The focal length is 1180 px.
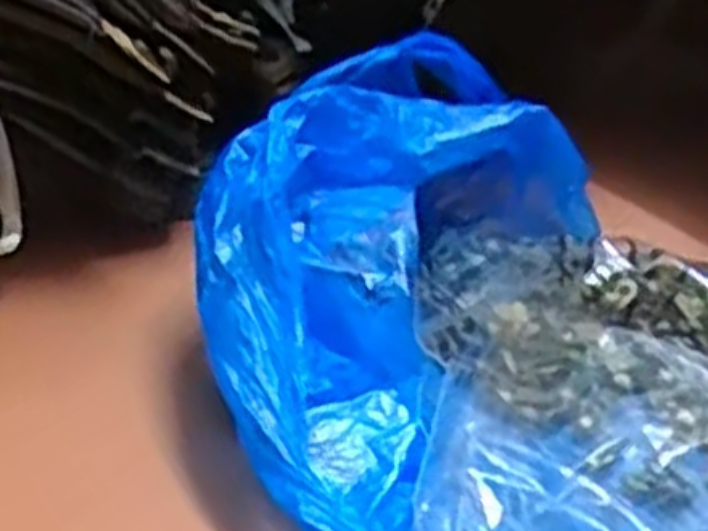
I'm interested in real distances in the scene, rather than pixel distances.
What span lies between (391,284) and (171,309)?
0.104 m

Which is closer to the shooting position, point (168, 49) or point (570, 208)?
point (168, 49)

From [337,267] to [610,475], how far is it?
0.359ft

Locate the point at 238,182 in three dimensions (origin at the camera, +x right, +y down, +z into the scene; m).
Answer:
(-0.037, -0.027, 0.378)

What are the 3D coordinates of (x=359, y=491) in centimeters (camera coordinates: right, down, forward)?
(0.2, 6.5, 33.9)

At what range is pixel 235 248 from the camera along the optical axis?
36.6cm

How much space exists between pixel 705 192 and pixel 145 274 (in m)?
0.307

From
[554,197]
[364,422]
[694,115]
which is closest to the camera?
[364,422]

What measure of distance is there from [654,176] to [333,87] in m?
0.258

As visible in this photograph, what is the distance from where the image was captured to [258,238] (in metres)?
0.369

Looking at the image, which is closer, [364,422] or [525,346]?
[364,422]

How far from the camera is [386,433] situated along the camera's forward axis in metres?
0.354

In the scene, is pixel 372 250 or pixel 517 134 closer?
pixel 372 250

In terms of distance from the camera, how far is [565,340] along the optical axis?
42.2 centimetres

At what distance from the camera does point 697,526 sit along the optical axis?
367 mm

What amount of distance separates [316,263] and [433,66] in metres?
0.100

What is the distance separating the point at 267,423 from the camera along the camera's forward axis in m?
0.337

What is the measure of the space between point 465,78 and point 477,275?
0.074 meters

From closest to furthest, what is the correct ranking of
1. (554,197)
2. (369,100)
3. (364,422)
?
(364,422) < (369,100) < (554,197)

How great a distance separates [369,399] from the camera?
36.1cm

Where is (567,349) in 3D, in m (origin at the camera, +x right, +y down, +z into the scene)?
(0.074, 0.030, 0.419)

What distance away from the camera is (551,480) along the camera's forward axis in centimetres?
36.9

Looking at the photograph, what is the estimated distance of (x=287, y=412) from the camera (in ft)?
1.126
